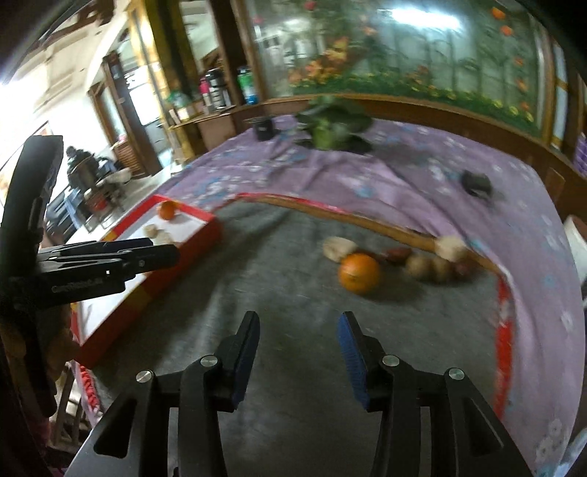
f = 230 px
Prompt: teleop here, will the orange @ [359, 274] fit between the pads at 7cm open?
Response: Yep

Prompt: Quick one: depth of the orange @ [359, 274]?
Response: 17.7cm, roughly.

Prompt: What is the direct line distance between the leafy green plant @ [333, 121] and the orange @ [359, 274]?
Response: The distance is about 32.2cm.

Prompt: distance camera the leafy green plant @ [333, 121]
Response: Estimated at 35.6cm.

